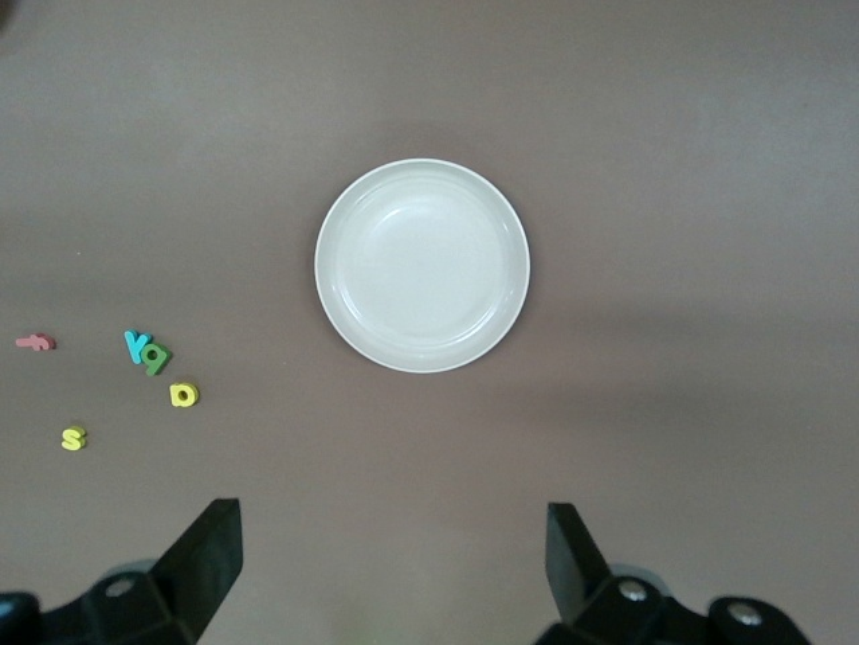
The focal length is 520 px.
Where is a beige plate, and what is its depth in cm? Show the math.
Location: (423, 265)
Edges: (314, 266), (530, 266)
Apparent size = 530 − 314 = 216 px
True size ≈ 19.9 cm
Distance from the camera = focal length × true size ÷ apparent size = 520 × 19.9 ÷ 216 = 47.9 cm
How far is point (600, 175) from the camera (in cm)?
47.8
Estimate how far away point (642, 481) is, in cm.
55.2
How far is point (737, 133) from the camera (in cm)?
46.6
